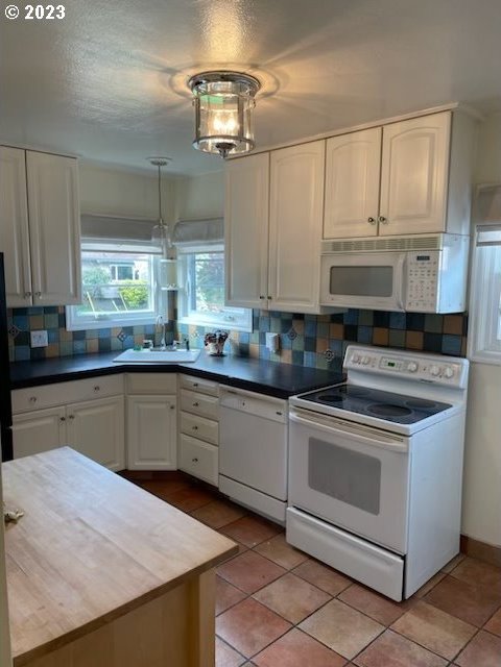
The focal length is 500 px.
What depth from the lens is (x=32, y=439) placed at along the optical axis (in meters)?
3.00

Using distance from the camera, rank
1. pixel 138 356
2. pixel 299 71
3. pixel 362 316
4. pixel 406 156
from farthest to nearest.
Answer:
pixel 138 356 → pixel 362 316 → pixel 406 156 → pixel 299 71

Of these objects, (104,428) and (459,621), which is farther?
(104,428)

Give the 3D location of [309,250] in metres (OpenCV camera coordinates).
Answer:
(0.35, -0.49, 2.91)

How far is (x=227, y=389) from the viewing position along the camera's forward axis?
3.10 meters

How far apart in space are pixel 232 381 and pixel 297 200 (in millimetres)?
1161

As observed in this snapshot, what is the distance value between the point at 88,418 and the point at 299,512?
151 cm

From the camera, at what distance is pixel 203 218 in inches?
159

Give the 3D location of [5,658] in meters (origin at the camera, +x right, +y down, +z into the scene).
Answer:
(-0.29, 0.38, 0.58)

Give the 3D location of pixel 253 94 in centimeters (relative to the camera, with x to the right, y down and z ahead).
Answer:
(1, -98, 202)

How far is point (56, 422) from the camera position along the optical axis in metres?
3.11

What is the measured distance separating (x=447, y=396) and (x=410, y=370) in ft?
0.74

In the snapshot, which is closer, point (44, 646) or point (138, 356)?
point (44, 646)

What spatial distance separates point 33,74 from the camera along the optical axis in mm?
1936

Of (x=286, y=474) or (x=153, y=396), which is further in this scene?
(x=153, y=396)

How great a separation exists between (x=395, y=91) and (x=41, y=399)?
255cm

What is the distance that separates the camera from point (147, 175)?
406 centimetres

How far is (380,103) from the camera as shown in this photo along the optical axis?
2260mm

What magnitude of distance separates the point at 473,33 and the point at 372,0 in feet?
1.38

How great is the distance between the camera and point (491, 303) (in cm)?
254

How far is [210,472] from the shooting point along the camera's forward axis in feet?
10.8

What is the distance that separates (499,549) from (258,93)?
254 cm

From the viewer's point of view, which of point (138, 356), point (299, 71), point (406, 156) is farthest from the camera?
point (138, 356)
